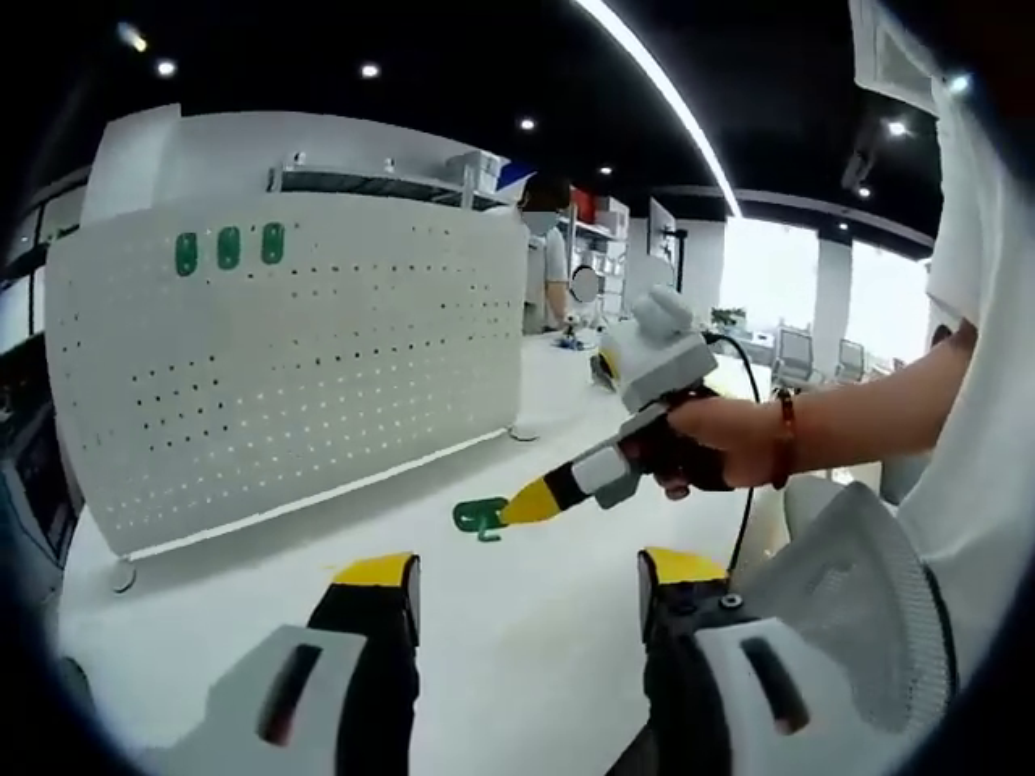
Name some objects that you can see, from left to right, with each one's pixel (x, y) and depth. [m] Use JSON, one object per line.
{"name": "metal shelf", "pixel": [285, 178], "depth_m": 1.428}
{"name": "cardboard box", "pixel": [487, 167], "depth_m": 2.515}
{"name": "metal shelf", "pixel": [582, 230], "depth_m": 3.926}
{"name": "cardboard box", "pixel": [616, 223], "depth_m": 4.372}
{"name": "green potted plant", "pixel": [731, 317], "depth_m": 3.297}
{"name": "red bracelet", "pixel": [783, 463], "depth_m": 0.180}
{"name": "gray mesh chair", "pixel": [793, 369], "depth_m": 2.732}

